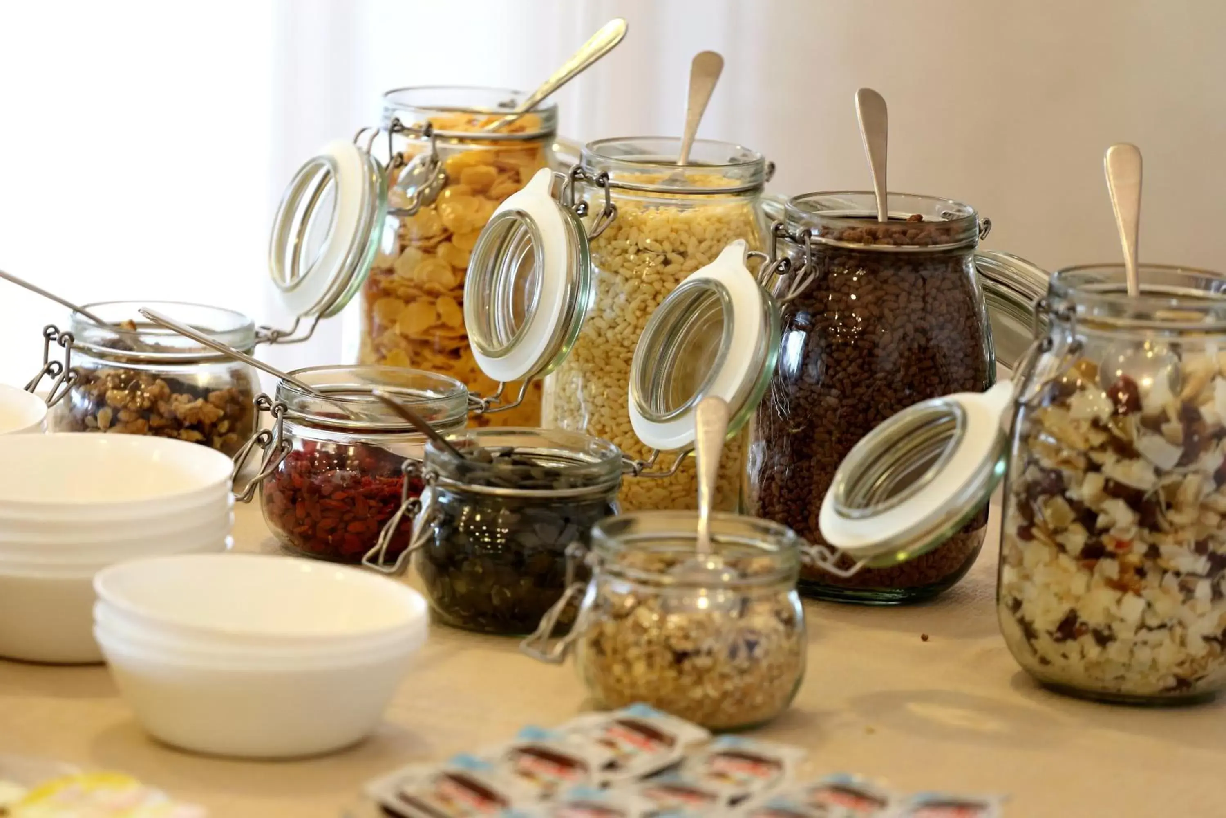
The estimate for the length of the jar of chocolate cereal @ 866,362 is 19.3 centimeters.
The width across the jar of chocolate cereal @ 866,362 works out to 10.1 centimeters.
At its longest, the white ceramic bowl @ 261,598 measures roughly 13.7 centimeters.
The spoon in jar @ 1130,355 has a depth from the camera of 103.1 centimeters.
